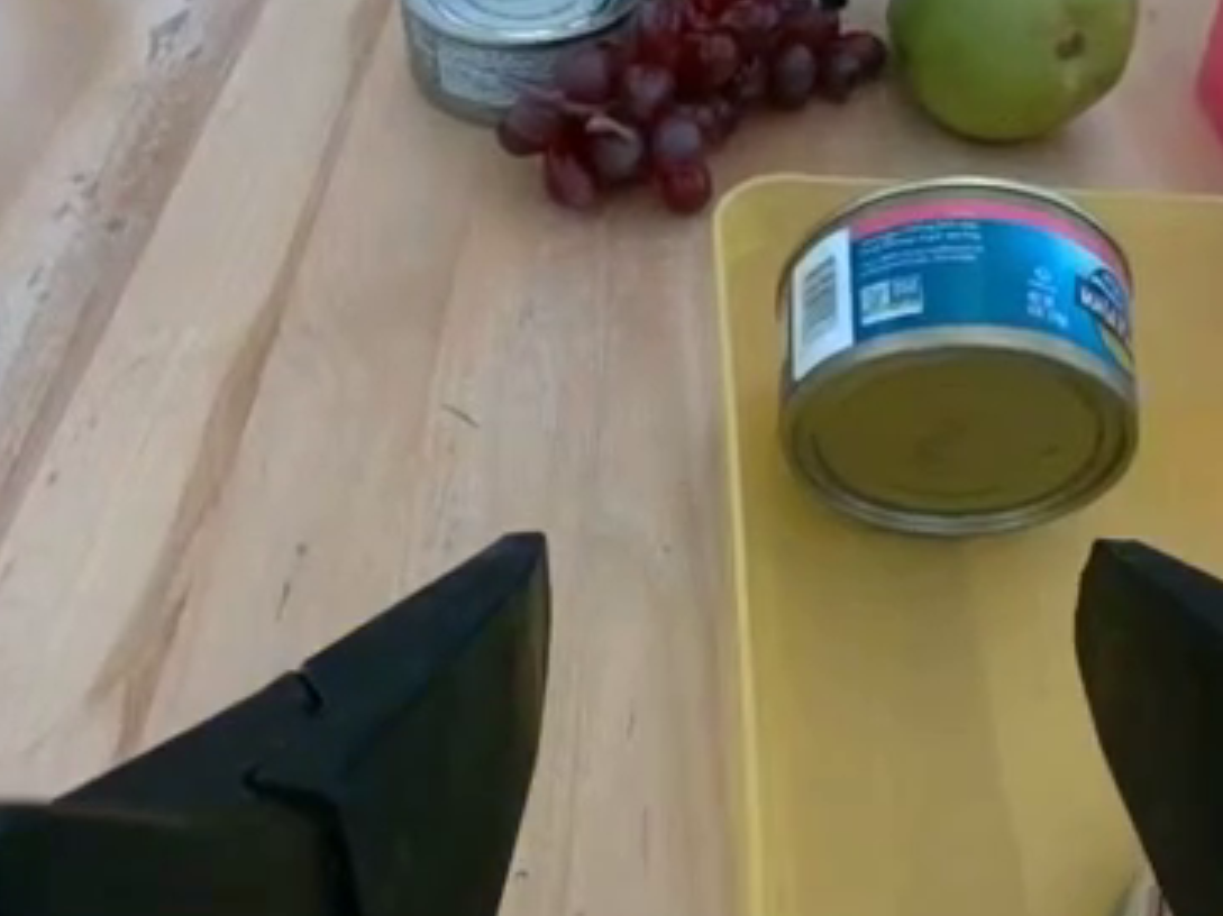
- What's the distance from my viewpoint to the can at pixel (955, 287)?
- 225mm
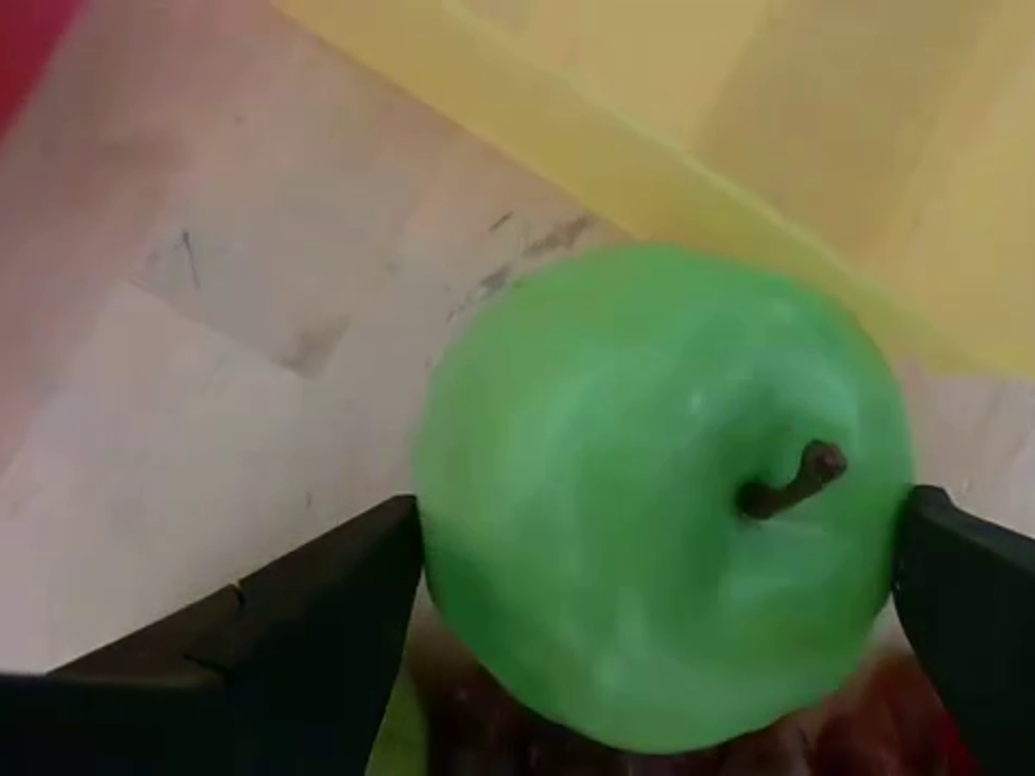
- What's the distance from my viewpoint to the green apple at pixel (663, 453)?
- 78mm
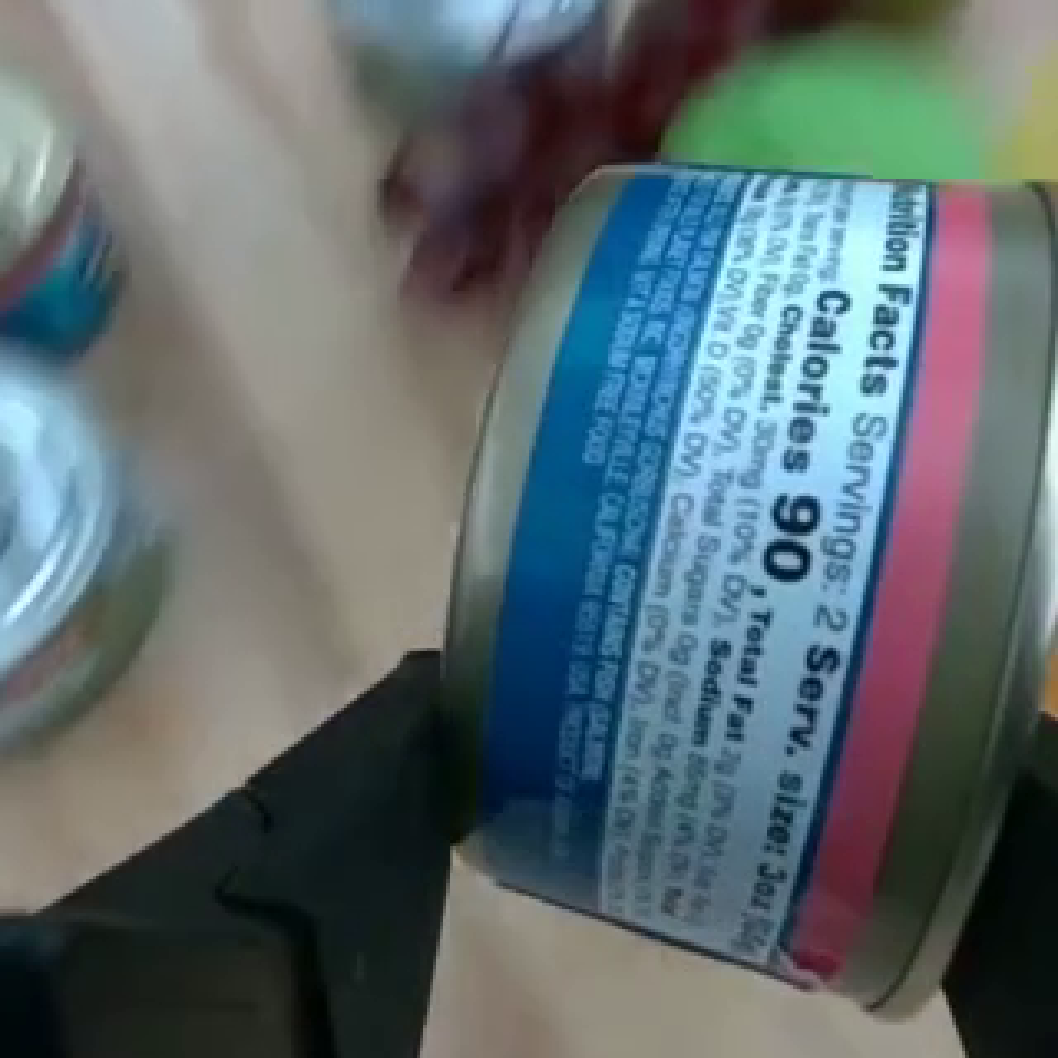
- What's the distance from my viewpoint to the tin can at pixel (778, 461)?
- 76mm
